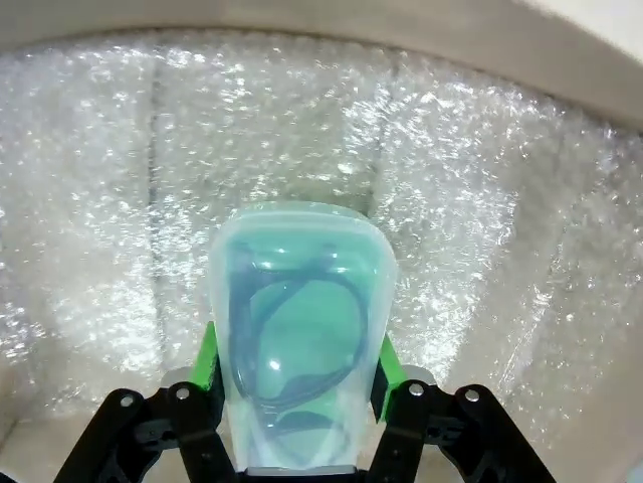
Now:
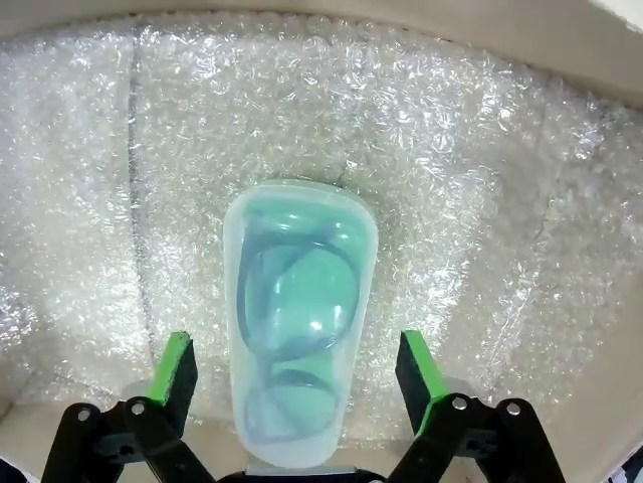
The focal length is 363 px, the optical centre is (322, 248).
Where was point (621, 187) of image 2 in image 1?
[634, 214]
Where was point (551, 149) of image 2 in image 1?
[568, 176]
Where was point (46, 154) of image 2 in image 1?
[60, 170]
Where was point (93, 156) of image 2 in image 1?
[111, 175]
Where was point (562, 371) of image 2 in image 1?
[573, 389]
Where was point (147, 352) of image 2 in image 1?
[162, 370]
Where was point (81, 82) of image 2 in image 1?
[100, 98]
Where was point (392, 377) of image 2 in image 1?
hidden
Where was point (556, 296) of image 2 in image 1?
[568, 317]
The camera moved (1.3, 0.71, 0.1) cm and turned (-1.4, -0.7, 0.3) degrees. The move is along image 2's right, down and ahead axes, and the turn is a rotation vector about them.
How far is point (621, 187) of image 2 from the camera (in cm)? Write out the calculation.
Same point in image 1: (634, 214)
Lens distortion: too large to triangulate
Depth by eye ≈ 11.7 cm
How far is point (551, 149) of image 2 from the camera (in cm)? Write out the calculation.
Same point in image 1: (568, 176)
Lens distortion: too large to triangulate
Depth by eye ≈ 13.4 cm
